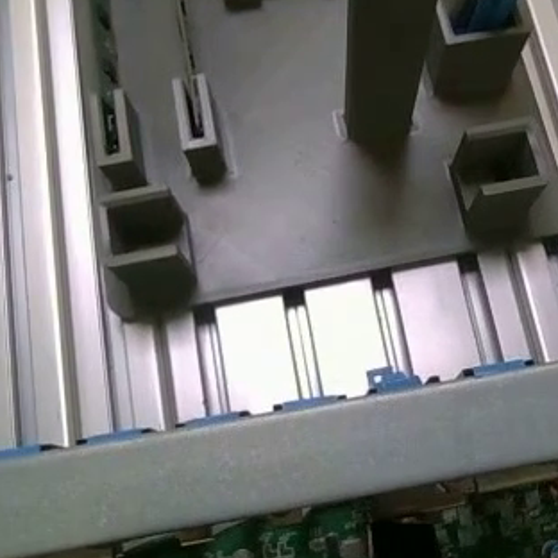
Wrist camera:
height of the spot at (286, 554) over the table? Its height is 19 mm.
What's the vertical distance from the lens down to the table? It's 298 mm up.
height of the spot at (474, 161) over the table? Its height is 23 mm.
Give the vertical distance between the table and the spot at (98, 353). It's 0 mm up.
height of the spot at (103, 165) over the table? It's 29 mm up.
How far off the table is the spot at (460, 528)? It's 18 mm up.
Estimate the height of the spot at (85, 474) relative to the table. It's 173 mm up.
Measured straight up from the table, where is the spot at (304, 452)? Its height is 173 mm.
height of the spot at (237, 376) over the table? Its height is 0 mm.
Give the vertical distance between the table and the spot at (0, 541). It's 173 mm up.
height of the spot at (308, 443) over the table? Its height is 173 mm.
